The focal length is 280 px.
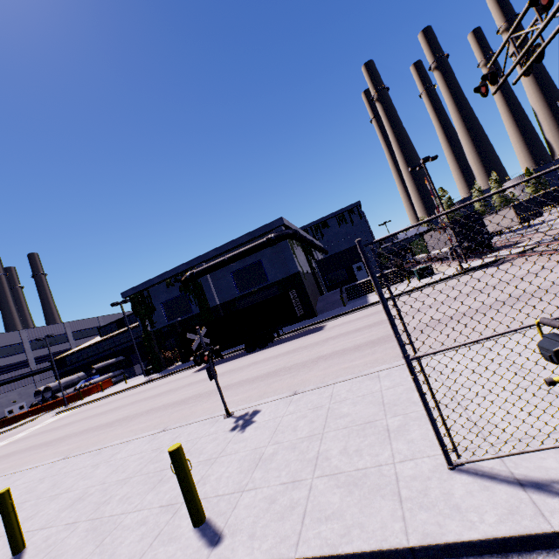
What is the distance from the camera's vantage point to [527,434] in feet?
10.9

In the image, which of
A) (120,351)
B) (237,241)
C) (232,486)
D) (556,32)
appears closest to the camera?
(232,486)

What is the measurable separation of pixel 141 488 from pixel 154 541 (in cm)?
224

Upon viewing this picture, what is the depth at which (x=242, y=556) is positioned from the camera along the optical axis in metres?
3.39

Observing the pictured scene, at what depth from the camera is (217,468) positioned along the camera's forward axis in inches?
224

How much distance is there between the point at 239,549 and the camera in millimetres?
3504

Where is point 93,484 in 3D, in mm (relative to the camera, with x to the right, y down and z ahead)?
(-4905, 5387, 7352)

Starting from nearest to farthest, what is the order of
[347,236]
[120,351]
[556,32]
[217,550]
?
[217,550] → [556,32] → [120,351] → [347,236]

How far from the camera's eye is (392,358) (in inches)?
353

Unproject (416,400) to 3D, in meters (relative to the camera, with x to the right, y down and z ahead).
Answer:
(2.64, 2.34, 5.40)

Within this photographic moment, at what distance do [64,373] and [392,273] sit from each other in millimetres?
58186

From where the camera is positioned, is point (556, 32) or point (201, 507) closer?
point (201, 507)

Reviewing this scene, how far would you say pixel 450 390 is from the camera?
5.28 metres

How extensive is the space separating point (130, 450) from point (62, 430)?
16202 mm

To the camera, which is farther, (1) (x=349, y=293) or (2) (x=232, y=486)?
(1) (x=349, y=293)

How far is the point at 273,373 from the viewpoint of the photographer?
42.5ft

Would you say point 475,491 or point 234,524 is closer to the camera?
point 475,491

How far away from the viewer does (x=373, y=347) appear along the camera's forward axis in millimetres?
11039

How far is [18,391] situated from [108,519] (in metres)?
61.5

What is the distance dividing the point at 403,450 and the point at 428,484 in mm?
758

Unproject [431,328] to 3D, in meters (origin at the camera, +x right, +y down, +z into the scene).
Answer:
(5.72, 1.86, 10.55)

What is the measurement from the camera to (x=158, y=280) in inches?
1278

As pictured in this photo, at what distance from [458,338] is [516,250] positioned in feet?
58.7
